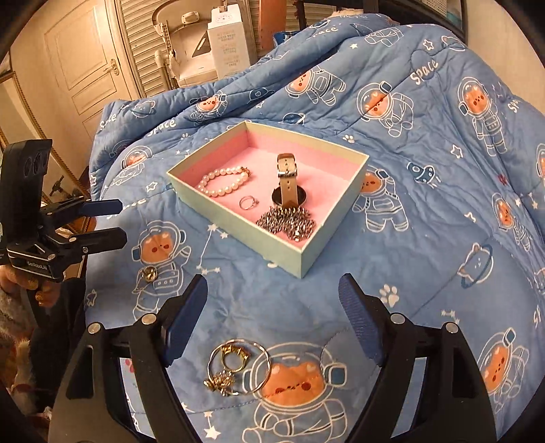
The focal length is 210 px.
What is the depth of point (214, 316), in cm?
16.7
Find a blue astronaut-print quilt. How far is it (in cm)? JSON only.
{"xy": [441, 232], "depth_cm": 18.6}
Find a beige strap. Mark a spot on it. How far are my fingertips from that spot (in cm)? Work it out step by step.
Where the fingertips would meet: at (273, 277), depth ≈ 12.9 cm
Beige strap: at (286, 160), depth ≈ 20.6 cm
Forward = object depth − fingertip depth = 20.6 − 12.9 = 7.7 cm
Right of the fingertips ≈ 1.4 cm
Down from the fingertips ≈ -9.6 cm
Total distance = √(forward² + right² + down²) = √(7.7² + 1.4² + (-9.6)²) = 12.4 cm
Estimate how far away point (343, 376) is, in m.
0.126
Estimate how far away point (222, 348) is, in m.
0.149
